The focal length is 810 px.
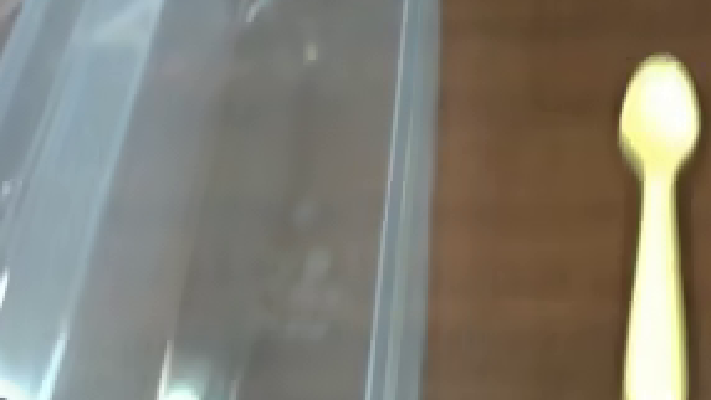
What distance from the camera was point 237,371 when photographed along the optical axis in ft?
1.127

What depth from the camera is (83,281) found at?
0.382 meters

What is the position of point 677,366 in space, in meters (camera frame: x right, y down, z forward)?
(0.122, 0.063, 0.300)

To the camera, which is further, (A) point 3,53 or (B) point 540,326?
(A) point 3,53

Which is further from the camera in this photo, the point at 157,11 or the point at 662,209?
the point at 157,11

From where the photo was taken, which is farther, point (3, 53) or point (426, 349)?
point (3, 53)

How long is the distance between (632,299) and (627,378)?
3.3 cm

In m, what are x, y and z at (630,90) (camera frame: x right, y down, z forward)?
(0.125, -0.050, 0.356)

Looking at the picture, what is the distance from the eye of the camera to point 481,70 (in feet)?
1.271

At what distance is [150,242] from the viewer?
15.10 inches

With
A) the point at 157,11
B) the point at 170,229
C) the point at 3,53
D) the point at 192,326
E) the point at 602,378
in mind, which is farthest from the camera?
the point at 3,53

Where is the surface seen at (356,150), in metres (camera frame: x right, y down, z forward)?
(0.001, -0.024, 0.381)

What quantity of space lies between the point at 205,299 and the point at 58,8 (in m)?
0.216

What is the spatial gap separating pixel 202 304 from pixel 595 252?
0.170 meters

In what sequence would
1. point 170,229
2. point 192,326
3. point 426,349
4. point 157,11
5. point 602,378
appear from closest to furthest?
point 602,378, point 426,349, point 192,326, point 170,229, point 157,11

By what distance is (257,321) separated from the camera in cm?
35.2

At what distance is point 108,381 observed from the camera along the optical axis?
1.165 ft

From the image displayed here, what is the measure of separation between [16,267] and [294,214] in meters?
0.135

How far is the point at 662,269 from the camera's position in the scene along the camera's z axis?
0.318m

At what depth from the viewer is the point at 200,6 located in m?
0.431

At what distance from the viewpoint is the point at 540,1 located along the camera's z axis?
399 mm

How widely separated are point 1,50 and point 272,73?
0.166 meters

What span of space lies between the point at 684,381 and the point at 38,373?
0.268 m
